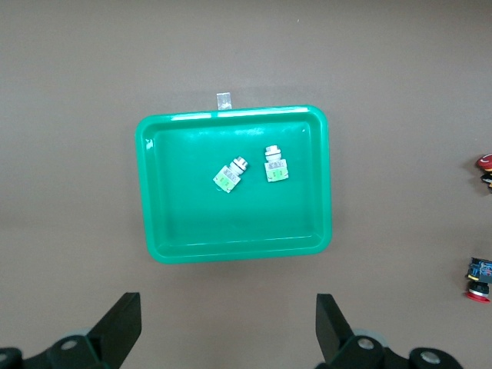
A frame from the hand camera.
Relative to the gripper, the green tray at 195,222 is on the left.
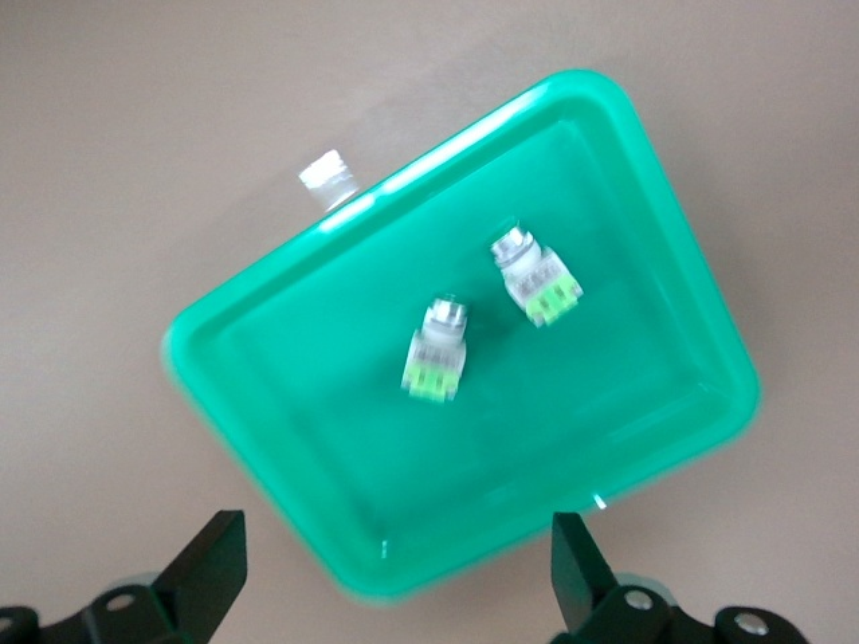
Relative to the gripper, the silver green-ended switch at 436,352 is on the right.
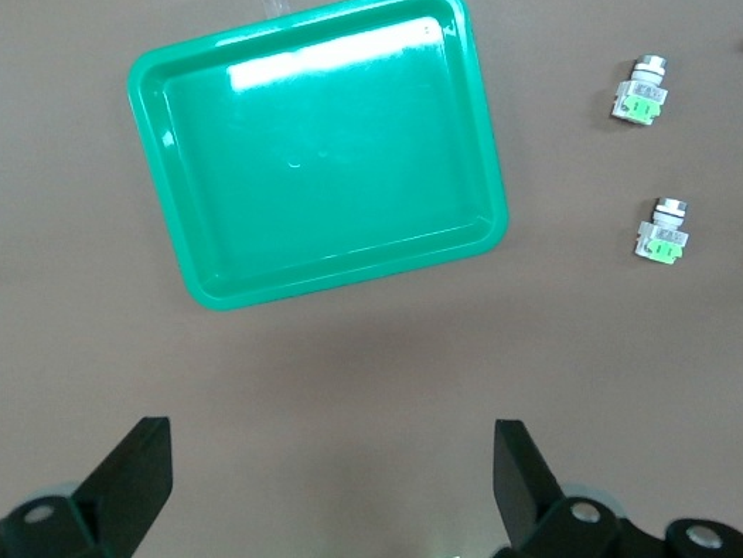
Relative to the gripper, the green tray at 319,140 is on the left.
